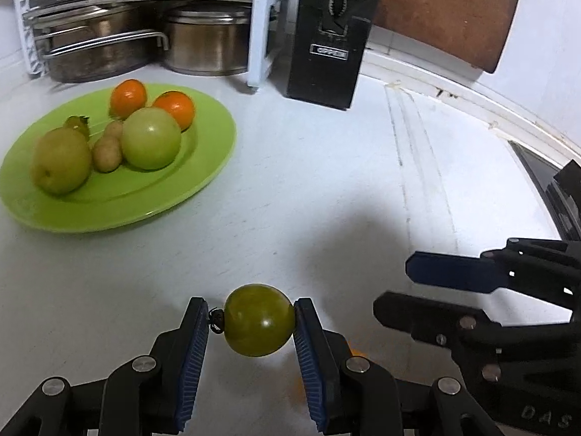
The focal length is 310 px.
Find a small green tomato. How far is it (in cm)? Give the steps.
Location: (258, 320)
Edges: (228, 345), (284, 294)
Apparent span = sqrt((284 - 228)^2 + (345 - 294)^2) = 76 px
True span ≈ 2.8 cm
Distance from the camera = focal length * true span / apparent span = 310 * 2.8 / 76 = 11.4 cm
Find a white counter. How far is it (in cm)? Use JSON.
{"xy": [329, 198], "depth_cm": 23.7}
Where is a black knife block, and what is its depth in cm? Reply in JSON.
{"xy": [329, 36], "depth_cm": 29.1}
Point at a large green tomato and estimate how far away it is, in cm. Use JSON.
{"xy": [151, 138], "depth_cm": 21.4}
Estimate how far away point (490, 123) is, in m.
0.420
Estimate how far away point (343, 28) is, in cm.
27.9
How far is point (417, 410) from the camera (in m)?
0.061
